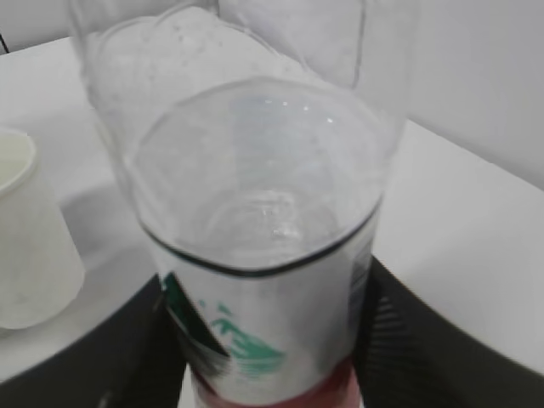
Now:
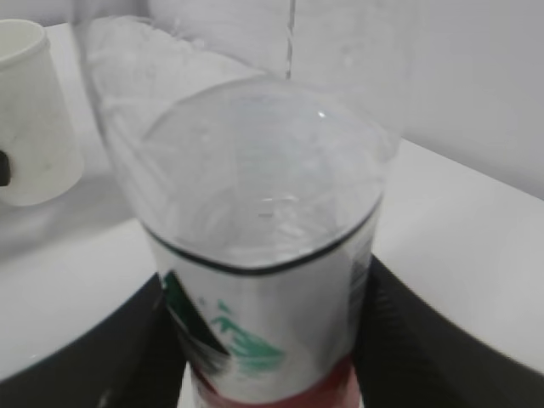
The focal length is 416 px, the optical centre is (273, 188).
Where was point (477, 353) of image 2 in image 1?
on the gripper
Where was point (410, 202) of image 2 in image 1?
[449, 251]
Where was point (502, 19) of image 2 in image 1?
out of view
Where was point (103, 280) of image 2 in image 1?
hidden
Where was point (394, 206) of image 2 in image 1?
[431, 256]
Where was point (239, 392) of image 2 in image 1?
moved
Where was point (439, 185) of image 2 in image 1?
[484, 231]
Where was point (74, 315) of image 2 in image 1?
hidden
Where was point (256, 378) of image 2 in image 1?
moved
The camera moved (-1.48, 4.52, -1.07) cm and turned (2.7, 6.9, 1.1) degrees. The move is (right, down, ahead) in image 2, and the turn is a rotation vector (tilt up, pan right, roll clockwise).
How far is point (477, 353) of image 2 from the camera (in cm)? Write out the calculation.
In image 1: it moves with the camera, so can't triangulate
Estimated depth ≈ 7.1 cm
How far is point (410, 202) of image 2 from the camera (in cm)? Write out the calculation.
In image 1: (449, 251)
Lens distortion: small
With the camera's turn undone = (449, 251) rotated by (-2.7, -6.9, -1.1) degrees = (395, 265)
Shift in y = 265 − 202 = 63 px
Pixels from centre = 265 − 188 = 77 px
Depth = (focal length × move down − pixels from centre × move ahead) / shift = (416 × 4.52 − 77 × (-1.07)) / 63 = (1880.32 − (-82.39)) / 63 = 1962.71 / 63 = 31.2 cm
